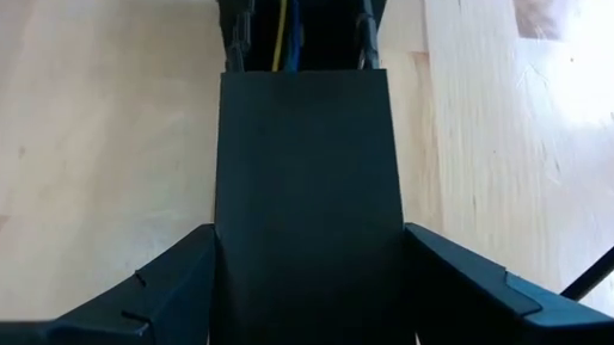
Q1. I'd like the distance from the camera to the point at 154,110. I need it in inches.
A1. 6.2 in

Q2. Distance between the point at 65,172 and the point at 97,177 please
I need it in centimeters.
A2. 1.3 cm

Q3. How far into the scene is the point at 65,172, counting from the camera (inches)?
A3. 5.7 in

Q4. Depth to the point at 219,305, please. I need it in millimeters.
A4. 83 mm

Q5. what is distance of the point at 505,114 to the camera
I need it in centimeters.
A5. 17.4 cm

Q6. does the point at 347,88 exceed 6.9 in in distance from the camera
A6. No

